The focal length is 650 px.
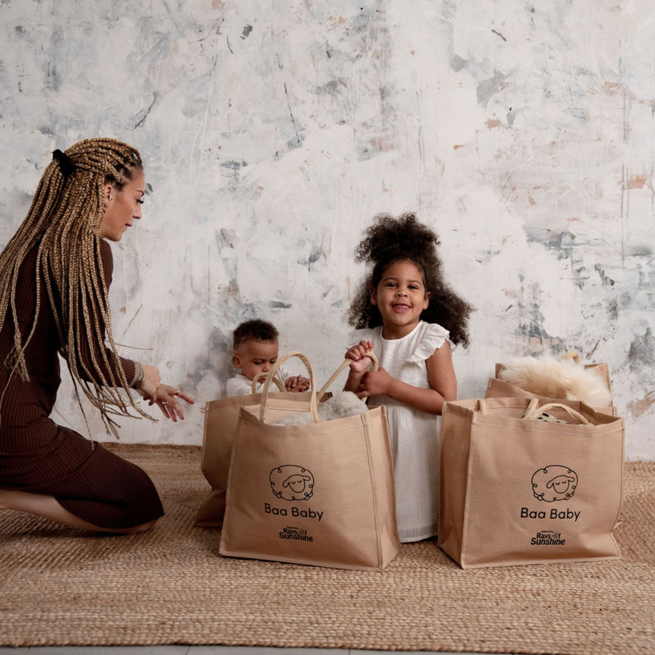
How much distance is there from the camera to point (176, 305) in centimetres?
260

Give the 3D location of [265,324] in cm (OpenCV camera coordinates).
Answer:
(-24, -1, 249)

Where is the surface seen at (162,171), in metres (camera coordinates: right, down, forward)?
(-0.65, -0.62, 2.57)

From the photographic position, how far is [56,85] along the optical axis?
259 cm

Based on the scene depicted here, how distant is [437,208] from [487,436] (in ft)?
4.24

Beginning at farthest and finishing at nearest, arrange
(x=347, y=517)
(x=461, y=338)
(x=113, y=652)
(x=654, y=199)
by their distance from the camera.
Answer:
(x=654, y=199), (x=461, y=338), (x=347, y=517), (x=113, y=652)

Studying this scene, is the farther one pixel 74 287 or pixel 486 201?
pixel 486 201

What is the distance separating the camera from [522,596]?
51.1 inches

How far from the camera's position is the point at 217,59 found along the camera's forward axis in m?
2.53

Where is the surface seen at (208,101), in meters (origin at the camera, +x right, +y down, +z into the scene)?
(-0.47, -0.89, 2.54)

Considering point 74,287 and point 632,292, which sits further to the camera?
point 632,292

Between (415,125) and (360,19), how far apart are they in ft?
1.49

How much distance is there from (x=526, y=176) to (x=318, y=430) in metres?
1.56

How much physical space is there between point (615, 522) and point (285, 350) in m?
1.43

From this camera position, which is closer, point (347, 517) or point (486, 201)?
point (347, 517)

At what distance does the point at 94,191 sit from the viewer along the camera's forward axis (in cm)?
161

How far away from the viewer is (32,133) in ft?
8.57

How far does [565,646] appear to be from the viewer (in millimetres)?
1104

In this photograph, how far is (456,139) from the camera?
247 cm

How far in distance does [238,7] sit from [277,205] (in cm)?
77

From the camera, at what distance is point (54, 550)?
155cm

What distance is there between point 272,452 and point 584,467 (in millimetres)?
684

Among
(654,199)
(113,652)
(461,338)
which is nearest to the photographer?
(113,652)
